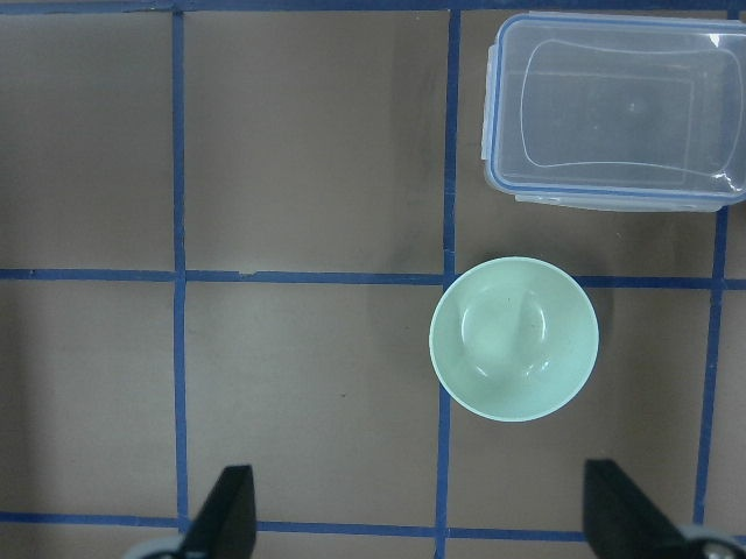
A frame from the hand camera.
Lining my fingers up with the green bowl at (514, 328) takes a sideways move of 0.11 metres to the right.
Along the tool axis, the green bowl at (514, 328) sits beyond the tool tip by 0.32 metres.
